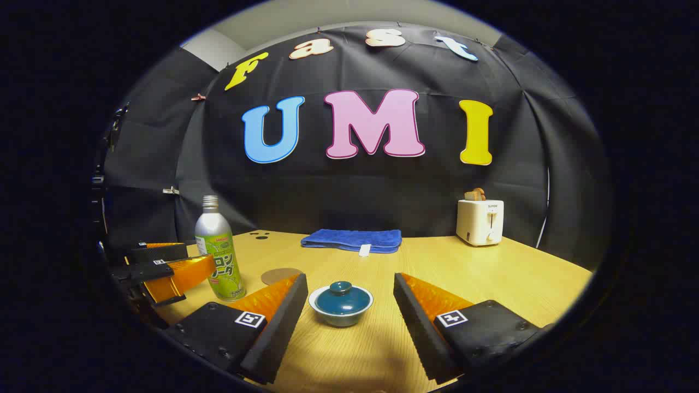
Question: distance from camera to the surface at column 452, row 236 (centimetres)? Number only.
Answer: 64.3

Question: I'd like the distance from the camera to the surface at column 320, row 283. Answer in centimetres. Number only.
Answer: 31.9

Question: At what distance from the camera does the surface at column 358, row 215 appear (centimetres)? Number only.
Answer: 70.7

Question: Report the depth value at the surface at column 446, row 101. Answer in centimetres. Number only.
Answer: 50.9

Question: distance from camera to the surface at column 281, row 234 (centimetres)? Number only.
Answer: 77.1

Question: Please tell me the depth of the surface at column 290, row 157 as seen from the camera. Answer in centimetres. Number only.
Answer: 68.8

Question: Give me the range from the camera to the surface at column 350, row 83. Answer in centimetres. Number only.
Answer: 56.7

